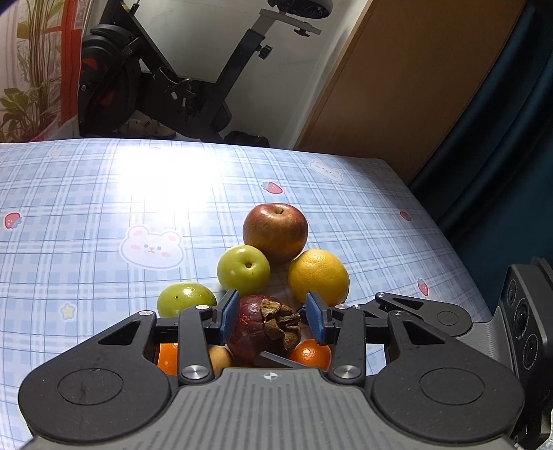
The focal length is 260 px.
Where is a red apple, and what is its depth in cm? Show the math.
Location: (275, 228)
Edge pixels: (251, 210), (301, 250)
Span in the image = sqrt((301 - 251)^2 + (250 - 210)^2) = 64 px
Real span ≈ 6.3 cm
Distance from the camera = focal length * real span / span in the image = 260 * 6.3 / 64 = 25.6 cm
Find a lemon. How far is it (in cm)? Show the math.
Location: (317, 271)
Edge pixels: (288, 273), (349, 280)
Span in the image = sqrt((349 - 288)^2 + (280 - 273)^2) = 61 px
Real span ≈ 5.9 cm
Distance from the camera = focal length * real span / span in the image = 260 * 5.9 / 61 = 25.1 cm
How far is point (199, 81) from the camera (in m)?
0.77
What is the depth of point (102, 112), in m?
0.84
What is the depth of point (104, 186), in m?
0.26
